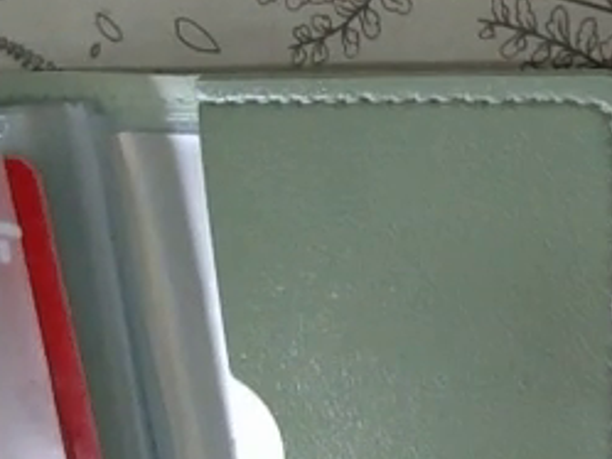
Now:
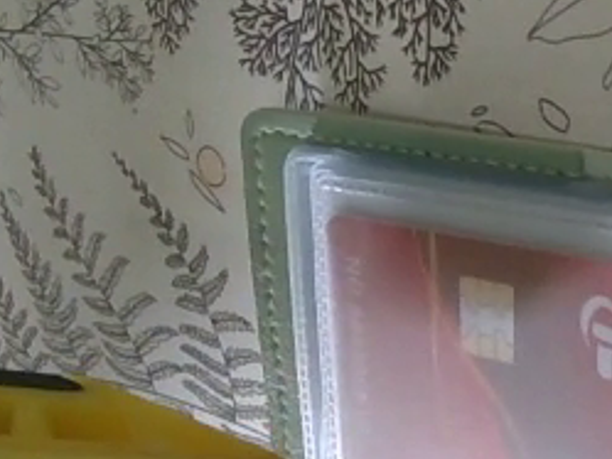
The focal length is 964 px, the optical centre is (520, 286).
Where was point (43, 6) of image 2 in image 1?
out of view
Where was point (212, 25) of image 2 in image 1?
out of view
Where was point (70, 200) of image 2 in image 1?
out of view
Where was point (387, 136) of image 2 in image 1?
out of view
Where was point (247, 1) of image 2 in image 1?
out of view
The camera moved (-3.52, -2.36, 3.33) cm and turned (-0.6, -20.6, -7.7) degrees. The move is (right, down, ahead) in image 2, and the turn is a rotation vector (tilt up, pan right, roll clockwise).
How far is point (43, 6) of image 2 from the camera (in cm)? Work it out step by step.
In image 1: out of view, so can't triangulate
Depth by eye ~ 18.3 cm
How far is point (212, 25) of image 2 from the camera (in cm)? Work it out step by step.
In image 1: out of view, so can't triangulate
Depth by eye ~ 15.8 cm
